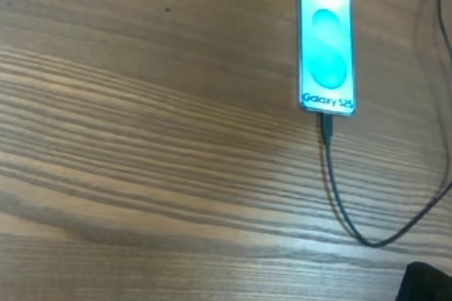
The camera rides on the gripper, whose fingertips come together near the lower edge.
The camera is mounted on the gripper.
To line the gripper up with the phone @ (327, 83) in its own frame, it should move 0.15 m to the right and 0.09 m down.
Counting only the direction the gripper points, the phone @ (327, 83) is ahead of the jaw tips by 0.38 m.
